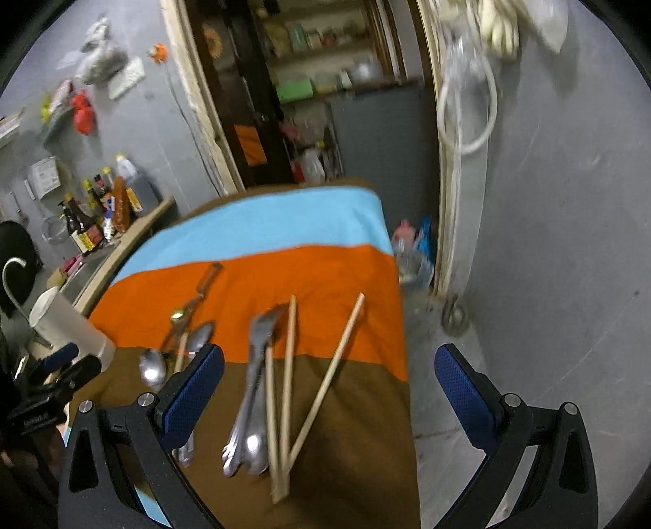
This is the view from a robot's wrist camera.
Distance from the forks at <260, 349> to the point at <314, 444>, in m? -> My estimate is 0.097 meters.
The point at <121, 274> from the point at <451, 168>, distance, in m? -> I'd say 0.919 meters.
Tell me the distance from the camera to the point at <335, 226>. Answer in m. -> Close to 0.338 meters.
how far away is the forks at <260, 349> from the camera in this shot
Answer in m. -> That's 0.210 meters.
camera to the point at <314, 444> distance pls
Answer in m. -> 0.146 meters from the camera.
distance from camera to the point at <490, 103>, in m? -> Estimated at 0.414 meters.
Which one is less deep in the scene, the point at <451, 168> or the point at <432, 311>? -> The point at <451, 168>.
